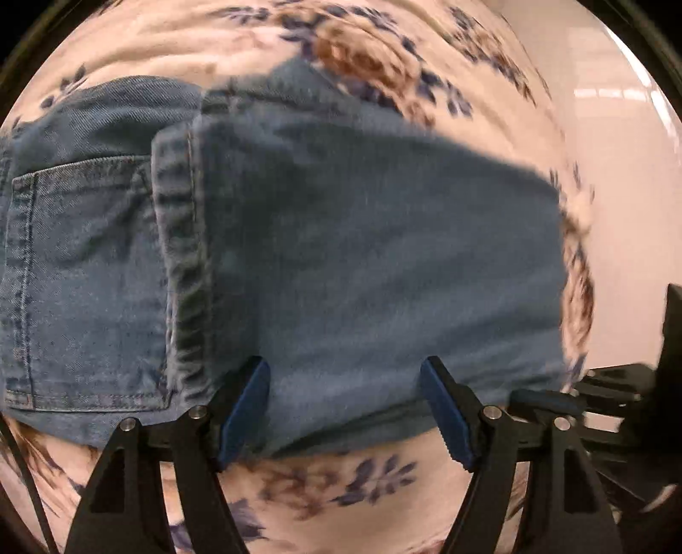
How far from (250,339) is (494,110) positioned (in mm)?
333

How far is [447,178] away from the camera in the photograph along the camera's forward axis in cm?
15.8

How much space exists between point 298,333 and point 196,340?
0.165ft

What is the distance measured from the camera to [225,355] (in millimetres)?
112

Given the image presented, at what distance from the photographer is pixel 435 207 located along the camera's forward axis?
0.154m

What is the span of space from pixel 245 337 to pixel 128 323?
2.38 inches

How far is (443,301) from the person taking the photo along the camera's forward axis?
15.8 centimetres

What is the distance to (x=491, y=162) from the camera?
0.180 metres

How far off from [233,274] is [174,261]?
1.13 inches

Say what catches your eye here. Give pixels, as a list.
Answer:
- pale glossy floor [622,212]
- back pocket [81,277]

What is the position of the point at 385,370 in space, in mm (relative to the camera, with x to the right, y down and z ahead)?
(23, 45, 142)

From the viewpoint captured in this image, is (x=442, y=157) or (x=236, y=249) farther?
(x=442, y=157)

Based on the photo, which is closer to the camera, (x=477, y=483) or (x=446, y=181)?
(x=477, y=483)

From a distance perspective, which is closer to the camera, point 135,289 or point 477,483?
point 477,483

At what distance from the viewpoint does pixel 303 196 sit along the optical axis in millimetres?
121

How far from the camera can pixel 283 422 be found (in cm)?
12.2

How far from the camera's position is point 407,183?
0.476ft

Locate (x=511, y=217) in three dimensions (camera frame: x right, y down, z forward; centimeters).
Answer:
(14.5, -6.4, 18.7)
